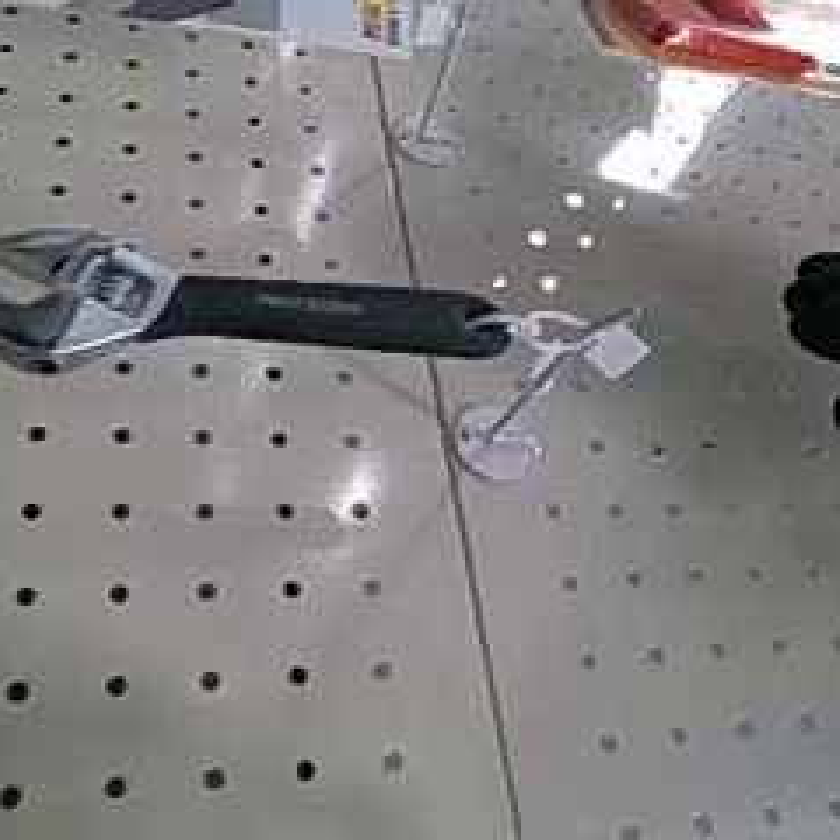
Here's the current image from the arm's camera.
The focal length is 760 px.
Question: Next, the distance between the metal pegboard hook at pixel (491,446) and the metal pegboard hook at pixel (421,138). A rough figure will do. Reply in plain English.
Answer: It comes to 18 cm.

